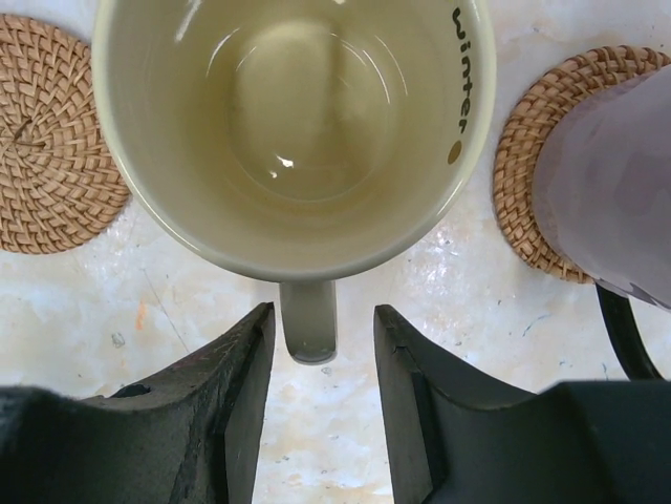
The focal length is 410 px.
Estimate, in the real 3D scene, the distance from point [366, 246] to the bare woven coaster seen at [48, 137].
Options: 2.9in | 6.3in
6.3in
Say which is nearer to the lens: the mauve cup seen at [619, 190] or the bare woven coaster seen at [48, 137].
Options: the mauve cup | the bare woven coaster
the mauve cup
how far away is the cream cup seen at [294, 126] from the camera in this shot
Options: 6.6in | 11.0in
6.6in
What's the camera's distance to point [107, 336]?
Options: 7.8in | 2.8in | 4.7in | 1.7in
7.8in
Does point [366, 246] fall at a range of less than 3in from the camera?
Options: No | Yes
No
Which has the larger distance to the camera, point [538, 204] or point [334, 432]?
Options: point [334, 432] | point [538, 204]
point [334, 432]
